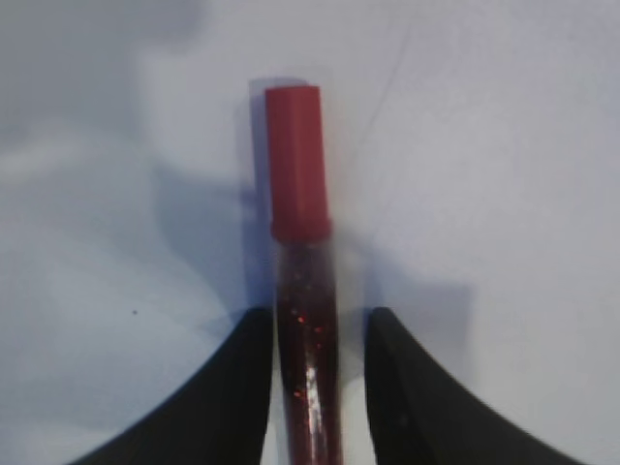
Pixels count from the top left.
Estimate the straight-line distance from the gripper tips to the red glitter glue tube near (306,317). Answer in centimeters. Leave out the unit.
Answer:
1.6
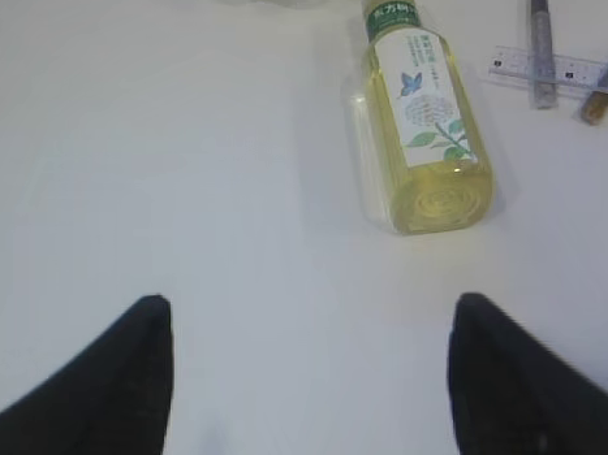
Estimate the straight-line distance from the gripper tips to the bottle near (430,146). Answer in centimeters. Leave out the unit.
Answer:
27.0
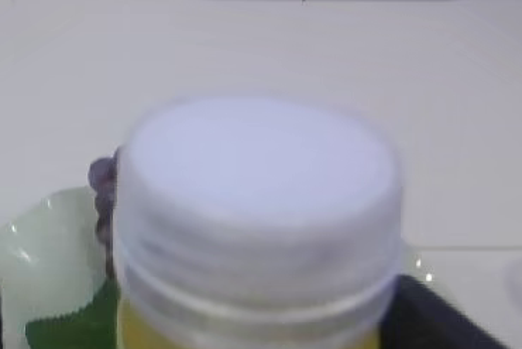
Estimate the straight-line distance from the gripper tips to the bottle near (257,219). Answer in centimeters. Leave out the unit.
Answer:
4.2
